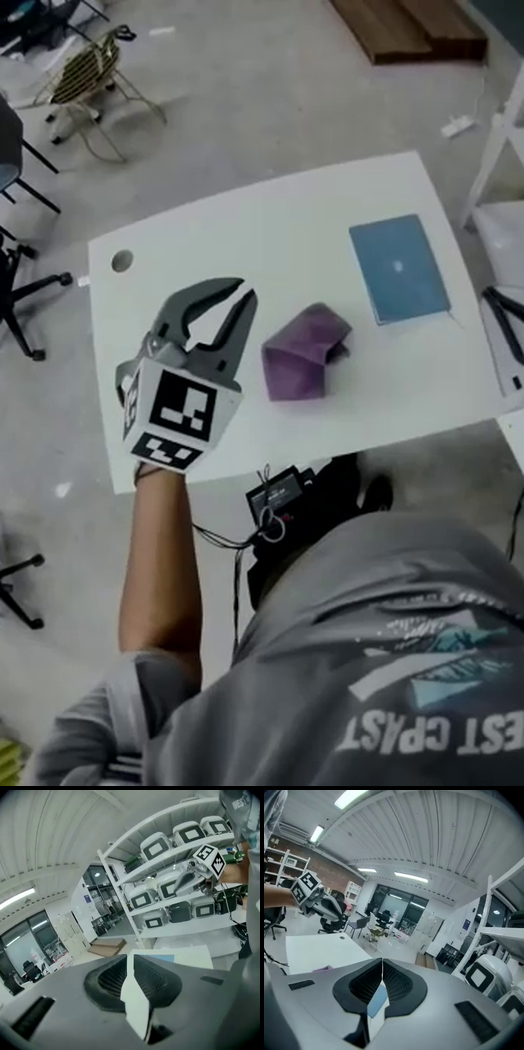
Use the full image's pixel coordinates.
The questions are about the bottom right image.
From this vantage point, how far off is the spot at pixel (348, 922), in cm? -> Around 188.7 cm.
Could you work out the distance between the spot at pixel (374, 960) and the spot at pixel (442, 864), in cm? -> Around 250.8 cm, point to point.
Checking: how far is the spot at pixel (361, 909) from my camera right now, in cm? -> Its depth is about 478.0 cm.
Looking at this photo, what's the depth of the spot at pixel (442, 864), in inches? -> 64.3 in, roughly.
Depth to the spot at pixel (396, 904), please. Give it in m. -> 4.328 m.
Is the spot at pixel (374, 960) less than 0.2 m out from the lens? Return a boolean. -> true
